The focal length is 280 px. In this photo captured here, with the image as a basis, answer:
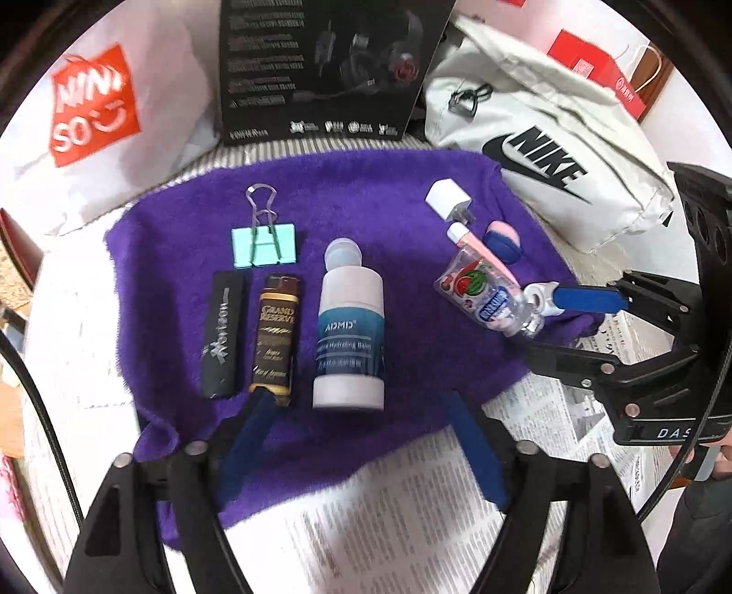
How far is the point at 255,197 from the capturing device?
188mm

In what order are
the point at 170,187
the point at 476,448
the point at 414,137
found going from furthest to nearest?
the point at 414,137 > the point at 170,187 > the point at 476,448

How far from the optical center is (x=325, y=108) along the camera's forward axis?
0.228 meters

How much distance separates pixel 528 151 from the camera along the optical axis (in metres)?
0.230

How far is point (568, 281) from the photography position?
200 mm

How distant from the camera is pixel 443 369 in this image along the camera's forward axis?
17.3cm

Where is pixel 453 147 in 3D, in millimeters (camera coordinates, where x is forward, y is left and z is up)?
(278, -110, 204)

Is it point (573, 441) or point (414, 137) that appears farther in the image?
point (414, 137)

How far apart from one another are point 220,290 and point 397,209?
0.156m

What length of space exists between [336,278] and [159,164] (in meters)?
0.205

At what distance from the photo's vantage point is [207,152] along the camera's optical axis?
227 mm

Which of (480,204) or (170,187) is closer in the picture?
(170,187)

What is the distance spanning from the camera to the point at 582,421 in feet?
0.590

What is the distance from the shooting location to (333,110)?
9.21 inches

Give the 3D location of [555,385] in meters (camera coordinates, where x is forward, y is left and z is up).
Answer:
(0.189, -0.161, -0.057)

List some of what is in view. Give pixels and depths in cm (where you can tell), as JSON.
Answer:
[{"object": "Miniso bag", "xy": [92, 105]}, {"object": "black stick", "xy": [223, 336], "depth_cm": 14.3}, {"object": "brown Grand Reserve stick", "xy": [275, 338], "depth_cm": 15.0}, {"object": "black headset box", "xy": [320, 63]}, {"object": "white-and-teal ADMD bottle", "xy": [351, 327], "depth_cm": 13.5}, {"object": "purple towel", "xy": [403, 192], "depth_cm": 23.4}]

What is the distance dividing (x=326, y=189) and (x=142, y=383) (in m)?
0.192

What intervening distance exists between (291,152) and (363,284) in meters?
0.197
